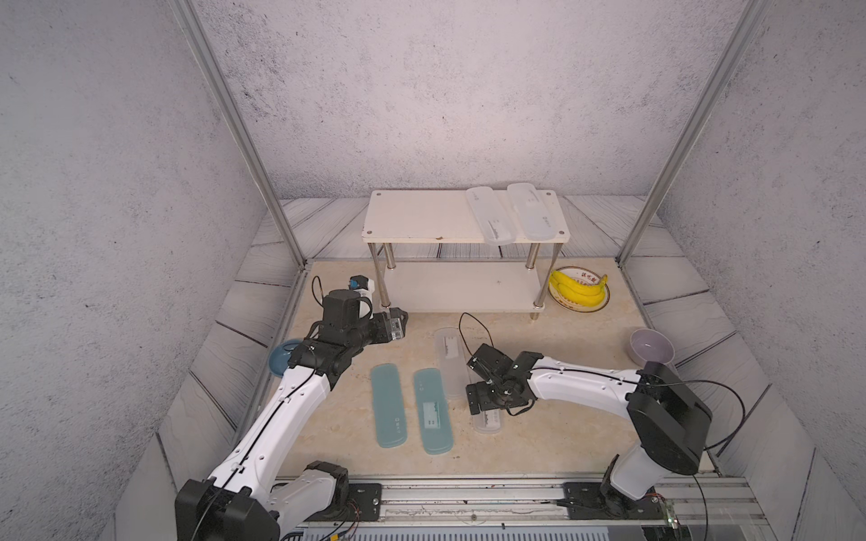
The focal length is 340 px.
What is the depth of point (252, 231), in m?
0.986
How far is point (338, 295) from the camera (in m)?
0.603
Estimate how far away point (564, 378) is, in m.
0.561
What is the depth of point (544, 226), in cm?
81.3
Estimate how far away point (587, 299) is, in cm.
106.4
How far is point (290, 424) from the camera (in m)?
0.461
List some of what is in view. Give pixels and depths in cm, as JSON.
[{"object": "lilac bowl", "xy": [647, 338], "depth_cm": 94.9}, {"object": "teal pencil case", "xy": [391, 425], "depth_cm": 84.6}, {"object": "teal pencil case labelled", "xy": [432, 405], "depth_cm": 87.6}, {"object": "yellow banana bunch", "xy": [578, 293], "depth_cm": 106.2}, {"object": "patterned round plate", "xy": [582, 276], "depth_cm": 117.6}, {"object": "aluminium base rail", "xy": [542, 502], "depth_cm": 75.7}]
